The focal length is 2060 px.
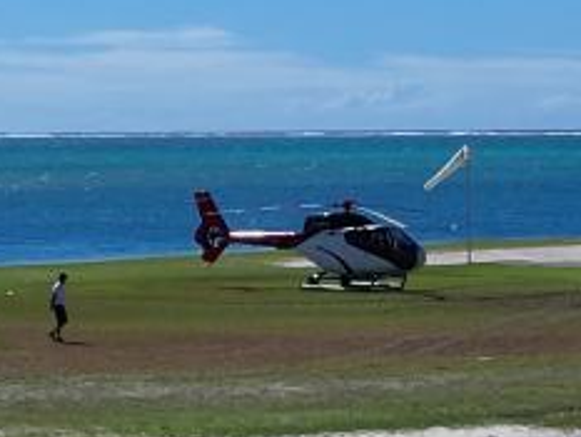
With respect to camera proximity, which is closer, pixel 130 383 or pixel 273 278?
pixel 130 383

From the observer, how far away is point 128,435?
30248mm

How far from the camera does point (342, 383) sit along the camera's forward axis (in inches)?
1428

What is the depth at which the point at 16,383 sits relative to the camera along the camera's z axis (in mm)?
36346

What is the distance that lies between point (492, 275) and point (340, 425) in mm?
31603

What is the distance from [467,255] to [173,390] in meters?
38.9

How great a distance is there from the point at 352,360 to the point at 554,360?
3852 millimetres

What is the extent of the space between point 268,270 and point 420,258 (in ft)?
31.7

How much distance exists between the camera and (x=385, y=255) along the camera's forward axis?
5849 cm

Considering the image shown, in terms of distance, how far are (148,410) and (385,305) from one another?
66.6ft

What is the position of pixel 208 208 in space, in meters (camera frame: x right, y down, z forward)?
(-2.63, -0.32, 65.89)

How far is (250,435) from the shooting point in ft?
99.5

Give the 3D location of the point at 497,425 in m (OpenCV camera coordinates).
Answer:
(3.17, 3.17, 31.64)

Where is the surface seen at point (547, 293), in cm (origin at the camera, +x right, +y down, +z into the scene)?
(686, 200, 5533)

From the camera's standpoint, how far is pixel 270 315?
165 ft

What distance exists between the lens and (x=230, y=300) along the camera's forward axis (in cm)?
5478

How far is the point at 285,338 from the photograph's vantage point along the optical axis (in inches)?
1746

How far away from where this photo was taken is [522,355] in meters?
40.3

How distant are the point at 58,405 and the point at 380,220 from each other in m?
26.9
